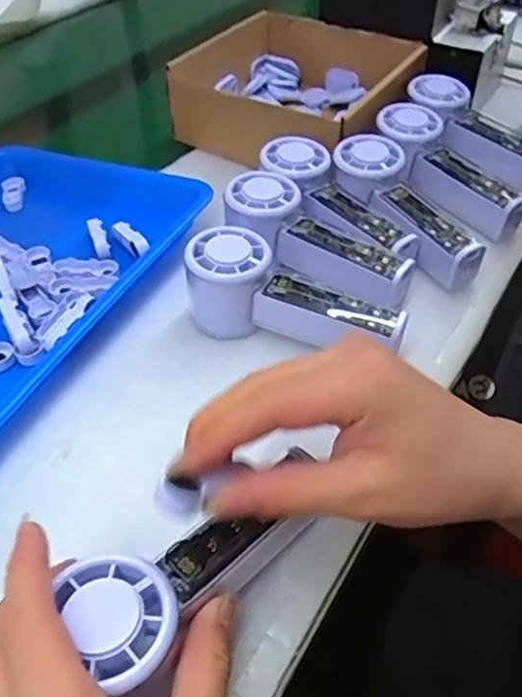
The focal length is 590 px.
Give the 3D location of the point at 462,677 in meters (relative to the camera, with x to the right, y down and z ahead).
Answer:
(0.144, 0.236, 0.413)

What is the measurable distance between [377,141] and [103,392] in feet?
0.994

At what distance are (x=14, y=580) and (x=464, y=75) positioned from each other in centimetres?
59.2

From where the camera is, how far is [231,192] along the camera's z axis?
45.4 centimetres

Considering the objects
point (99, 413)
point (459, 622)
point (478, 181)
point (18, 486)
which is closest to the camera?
point (18, 486)

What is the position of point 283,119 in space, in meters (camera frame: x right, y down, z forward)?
(0.020, -0.205, 0.538)

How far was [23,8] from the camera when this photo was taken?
88.2 cm

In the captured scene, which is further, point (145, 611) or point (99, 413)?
point (99, 413)

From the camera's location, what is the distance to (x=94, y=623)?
0.756ft

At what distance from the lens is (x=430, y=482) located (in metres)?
0.233

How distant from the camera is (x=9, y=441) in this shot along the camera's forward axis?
1.199ft

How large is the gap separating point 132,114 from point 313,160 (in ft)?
2.582

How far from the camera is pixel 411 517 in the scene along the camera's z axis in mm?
242

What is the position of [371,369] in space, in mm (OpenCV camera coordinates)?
(43, 8, 230)

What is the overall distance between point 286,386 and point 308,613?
0.413 feet

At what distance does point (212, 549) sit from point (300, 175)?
312 mm

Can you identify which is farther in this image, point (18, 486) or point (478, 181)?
point (478, 181)

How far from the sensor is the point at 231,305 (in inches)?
16.79

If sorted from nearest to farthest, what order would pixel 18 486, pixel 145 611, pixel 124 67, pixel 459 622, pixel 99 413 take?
pixel 145 611, pixel 18 486, pixel 99 413, pixel 459 622, pixel 124 67

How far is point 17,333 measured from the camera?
0.399 m

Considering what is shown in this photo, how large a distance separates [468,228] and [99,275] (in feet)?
1.022

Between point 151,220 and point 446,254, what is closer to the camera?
point 446,254

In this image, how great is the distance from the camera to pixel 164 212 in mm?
509
